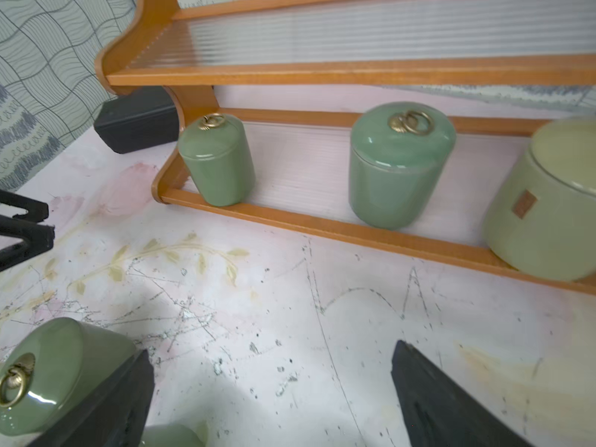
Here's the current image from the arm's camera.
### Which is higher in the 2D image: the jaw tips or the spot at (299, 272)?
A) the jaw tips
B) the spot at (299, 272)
B

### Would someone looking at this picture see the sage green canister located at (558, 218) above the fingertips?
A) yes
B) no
A

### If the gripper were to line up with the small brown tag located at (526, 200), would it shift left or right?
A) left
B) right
B

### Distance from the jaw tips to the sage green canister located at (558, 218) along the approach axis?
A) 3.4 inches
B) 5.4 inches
A

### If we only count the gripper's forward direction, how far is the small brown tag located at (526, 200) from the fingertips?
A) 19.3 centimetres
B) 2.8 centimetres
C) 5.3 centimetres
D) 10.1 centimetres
D

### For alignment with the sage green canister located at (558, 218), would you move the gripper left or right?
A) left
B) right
B

